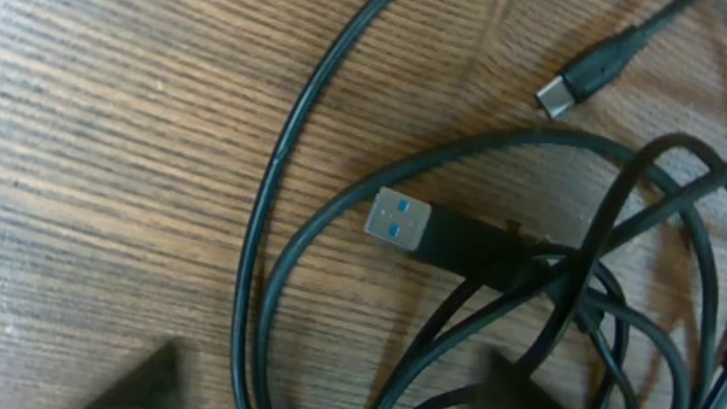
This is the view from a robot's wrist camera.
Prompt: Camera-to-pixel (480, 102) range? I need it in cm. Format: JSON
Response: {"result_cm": 13.7}

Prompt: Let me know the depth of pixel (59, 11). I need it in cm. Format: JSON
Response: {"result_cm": 10.7}

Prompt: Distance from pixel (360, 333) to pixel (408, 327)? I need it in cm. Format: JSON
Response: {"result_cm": 1.3}

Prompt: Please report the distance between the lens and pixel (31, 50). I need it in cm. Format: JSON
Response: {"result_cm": 10.8}

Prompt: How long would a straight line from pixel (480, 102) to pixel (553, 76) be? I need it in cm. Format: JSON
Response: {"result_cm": 2.0}

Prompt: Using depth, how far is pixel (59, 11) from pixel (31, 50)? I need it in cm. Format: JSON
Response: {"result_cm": 1.0}

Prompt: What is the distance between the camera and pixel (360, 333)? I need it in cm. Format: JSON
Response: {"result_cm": 14.9}

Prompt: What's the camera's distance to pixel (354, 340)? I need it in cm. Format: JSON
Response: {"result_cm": 14.9}

